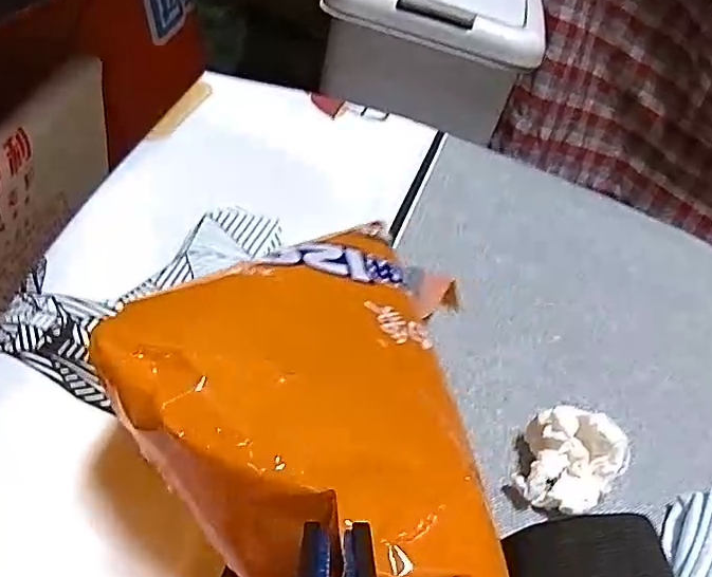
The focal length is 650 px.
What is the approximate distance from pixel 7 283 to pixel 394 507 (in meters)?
0.255

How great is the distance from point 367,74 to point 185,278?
355mm

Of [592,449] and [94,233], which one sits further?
[94,233]

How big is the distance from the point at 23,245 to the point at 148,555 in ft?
0.652

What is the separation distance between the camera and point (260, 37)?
0.756 meters

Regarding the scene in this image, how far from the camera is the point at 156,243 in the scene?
0.272m

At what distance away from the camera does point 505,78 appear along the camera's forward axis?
1.754ft

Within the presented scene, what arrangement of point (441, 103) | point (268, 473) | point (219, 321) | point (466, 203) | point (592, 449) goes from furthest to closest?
point (441, 103) > point (466, 203) > point (592, 449) > point (219, 321) > point (268, 473)

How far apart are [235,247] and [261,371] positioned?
133mm

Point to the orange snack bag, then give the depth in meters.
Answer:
(307, 452), 0.139 meters

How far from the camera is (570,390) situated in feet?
0.900

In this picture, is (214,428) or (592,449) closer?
(214,428)

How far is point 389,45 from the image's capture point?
0.526 meters

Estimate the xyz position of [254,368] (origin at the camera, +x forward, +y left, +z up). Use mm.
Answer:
(157, 25, -19)

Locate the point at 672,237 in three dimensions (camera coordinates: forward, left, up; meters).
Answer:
(0.392, -0.207, 0.039)

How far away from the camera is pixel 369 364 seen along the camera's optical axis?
0.170m

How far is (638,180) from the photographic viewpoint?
0.800 metres

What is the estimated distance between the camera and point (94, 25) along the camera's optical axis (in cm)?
36.2
